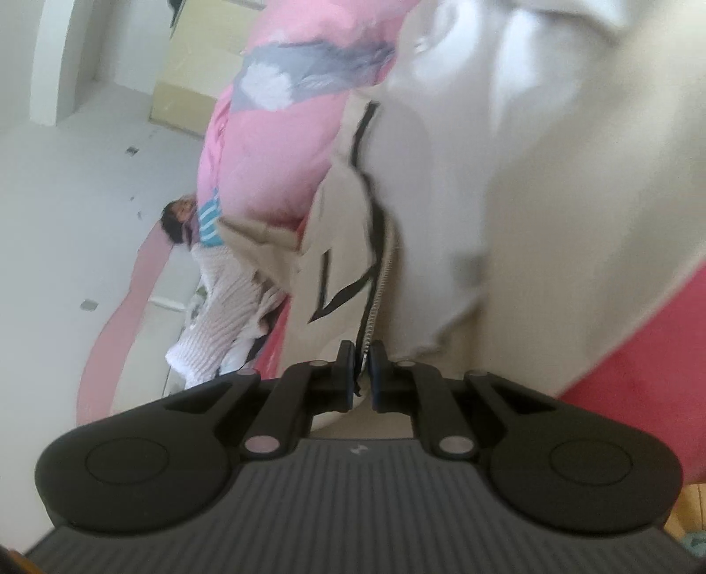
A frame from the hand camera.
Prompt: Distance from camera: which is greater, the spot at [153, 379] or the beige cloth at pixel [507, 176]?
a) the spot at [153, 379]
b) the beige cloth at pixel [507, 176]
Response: a) the spot at [153, 379]

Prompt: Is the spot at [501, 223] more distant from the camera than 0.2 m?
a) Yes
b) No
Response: b) No

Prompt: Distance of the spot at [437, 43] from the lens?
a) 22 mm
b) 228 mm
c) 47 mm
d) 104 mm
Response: b) 228 mm

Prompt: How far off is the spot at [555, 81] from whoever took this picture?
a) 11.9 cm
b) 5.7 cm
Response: a) 11.9 cm

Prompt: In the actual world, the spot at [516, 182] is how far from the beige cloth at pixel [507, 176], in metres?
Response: 0.008 m.

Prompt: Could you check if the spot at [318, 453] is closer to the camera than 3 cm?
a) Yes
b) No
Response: b) No

